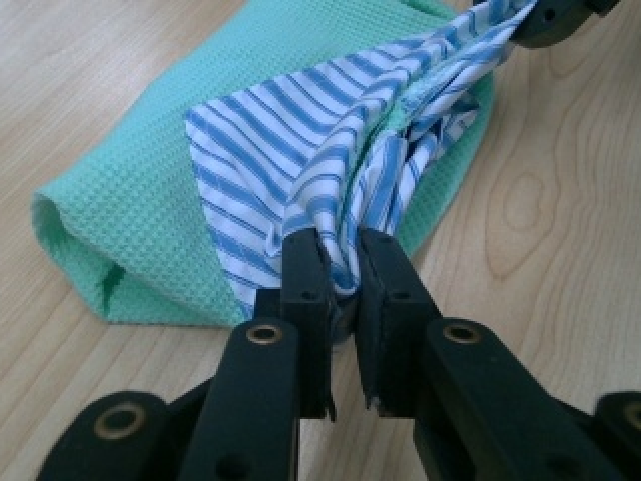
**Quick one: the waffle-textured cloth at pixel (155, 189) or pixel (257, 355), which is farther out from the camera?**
The waffle-textured cloth at pixel (155, 189) is the farther one.

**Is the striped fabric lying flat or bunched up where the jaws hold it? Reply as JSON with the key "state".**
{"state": "bunched up"}

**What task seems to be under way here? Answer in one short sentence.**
The gripper seems to be handling cloth, perhaps to fold or unfold it.

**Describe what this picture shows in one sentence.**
A black gripper pinches a blue-and-white striped cloth that lies over a green textured cloth on a wooden surface, with part of another black device at the top right.

